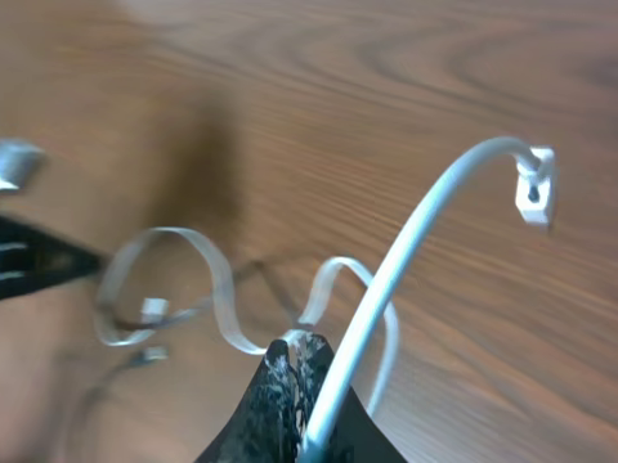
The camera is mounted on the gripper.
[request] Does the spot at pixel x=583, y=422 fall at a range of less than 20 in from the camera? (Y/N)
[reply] Y.
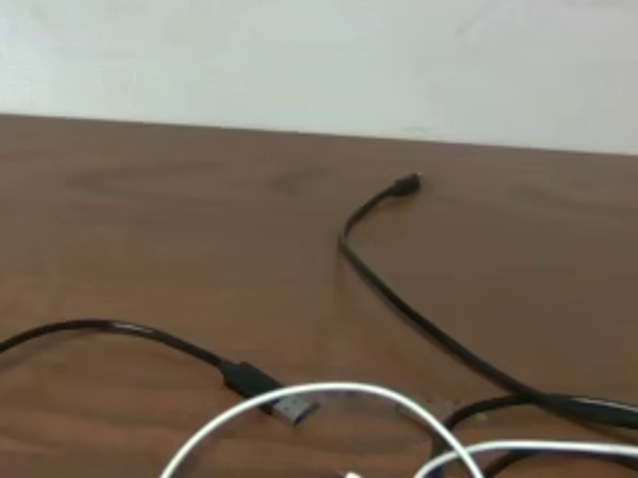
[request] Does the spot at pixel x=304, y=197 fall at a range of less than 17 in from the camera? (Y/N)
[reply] N.
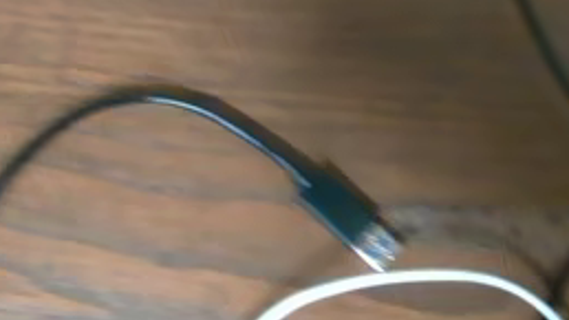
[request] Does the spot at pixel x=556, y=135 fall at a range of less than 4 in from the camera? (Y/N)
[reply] N.
